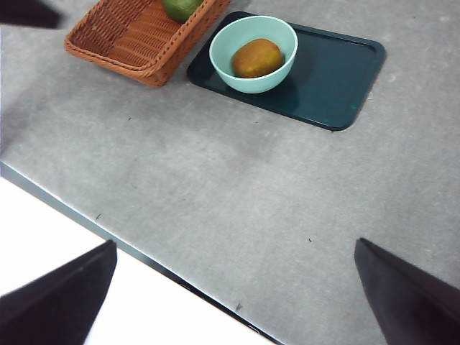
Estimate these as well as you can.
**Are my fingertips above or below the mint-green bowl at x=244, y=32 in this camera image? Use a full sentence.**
In the camera image, the fingertips are below the mint-green bowl at x=244, y=32.

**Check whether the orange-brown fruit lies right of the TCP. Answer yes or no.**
yes

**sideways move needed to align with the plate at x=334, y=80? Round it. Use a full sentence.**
To be in line with the plate, the fingertips should slide 14 cm to the right.

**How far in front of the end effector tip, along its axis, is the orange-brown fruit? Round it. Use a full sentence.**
Counting only the direction the gripper points, the orange-brown fruit is ahead of the jaw tips by 37 cm.

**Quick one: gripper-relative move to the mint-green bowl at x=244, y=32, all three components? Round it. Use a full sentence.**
Relative to the jaws and in their own frame, the mint-green bowl is 1 cm to the right, 9 cm up and 42 cm forward.

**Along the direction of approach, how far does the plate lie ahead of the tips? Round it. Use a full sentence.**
Along where the gripper points, the separation between its tips and the plate is 37 cm.

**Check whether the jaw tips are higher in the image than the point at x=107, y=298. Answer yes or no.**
Yes.

